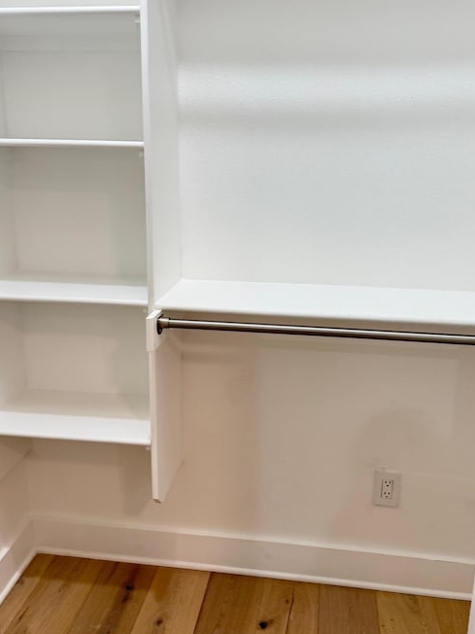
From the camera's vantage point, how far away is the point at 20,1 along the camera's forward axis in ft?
5.75

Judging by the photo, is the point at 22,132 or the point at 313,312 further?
the point at 22,132

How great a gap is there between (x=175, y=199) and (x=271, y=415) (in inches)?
30.9

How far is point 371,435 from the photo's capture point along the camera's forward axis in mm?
1936

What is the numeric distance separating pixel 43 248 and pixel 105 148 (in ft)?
1.50

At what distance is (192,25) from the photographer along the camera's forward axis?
171 cm

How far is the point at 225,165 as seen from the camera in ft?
5.91

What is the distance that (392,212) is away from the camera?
5.72 feet

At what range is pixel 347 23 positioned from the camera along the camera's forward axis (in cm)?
163

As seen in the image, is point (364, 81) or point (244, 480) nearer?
point (364, 81)

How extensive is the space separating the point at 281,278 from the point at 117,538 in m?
1.16

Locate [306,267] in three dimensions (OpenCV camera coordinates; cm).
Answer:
(22, -16, 184)

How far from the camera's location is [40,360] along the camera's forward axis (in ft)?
6.79

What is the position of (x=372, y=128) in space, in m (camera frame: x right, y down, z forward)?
(0.40, -0.56, 1.69)

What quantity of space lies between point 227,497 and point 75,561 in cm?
63

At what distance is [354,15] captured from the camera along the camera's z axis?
162 cm

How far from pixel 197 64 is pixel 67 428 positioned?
120 centimetres

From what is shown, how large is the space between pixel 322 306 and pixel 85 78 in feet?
3.36

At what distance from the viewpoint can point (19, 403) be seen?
2001mm

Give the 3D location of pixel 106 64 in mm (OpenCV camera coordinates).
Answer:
(-405, -780, 1759)
